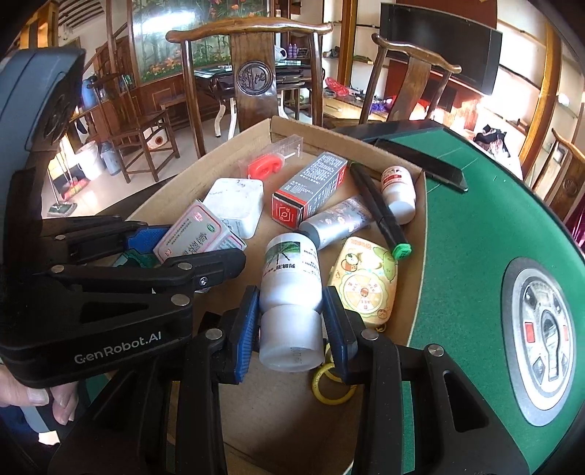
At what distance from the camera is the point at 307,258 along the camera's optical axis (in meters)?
0.12

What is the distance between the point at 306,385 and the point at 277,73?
1.71m

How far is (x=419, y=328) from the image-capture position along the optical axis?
141mm

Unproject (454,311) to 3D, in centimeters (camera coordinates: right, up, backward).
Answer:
(14.0, -6.2, -14.7)

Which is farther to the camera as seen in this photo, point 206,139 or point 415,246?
point 206,139

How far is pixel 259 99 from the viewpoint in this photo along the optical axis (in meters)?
0.55

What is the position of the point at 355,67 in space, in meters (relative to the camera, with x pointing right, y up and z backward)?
(0.805, 2.096, -2.071)

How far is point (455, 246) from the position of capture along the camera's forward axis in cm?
19.4

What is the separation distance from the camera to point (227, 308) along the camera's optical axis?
5.59 inches

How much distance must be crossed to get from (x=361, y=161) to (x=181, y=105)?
2.69 metres

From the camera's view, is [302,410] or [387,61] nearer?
[302,410]

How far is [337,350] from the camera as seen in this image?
7.6 centimetres

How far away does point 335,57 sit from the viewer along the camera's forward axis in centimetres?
210.9

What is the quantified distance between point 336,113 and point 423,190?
242.2 cm

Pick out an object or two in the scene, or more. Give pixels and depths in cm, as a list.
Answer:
- cream cartoon-printed pouch [362, 278]: 14.2 cm
- green leaf label [292, 266]: 11.3 cm
- silver tube [336, 219]: 17.4 cm
- small white bottle [399, 193]: 18.7 cm
- green felt game table [468, 233]: 20.7 cm

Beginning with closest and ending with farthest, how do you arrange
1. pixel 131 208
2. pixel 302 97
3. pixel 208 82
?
1. pixel 131 208
2. pixel 208 82
3. pixel 302 97

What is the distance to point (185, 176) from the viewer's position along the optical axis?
0.19 m

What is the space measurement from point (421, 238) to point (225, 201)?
159 millimetres
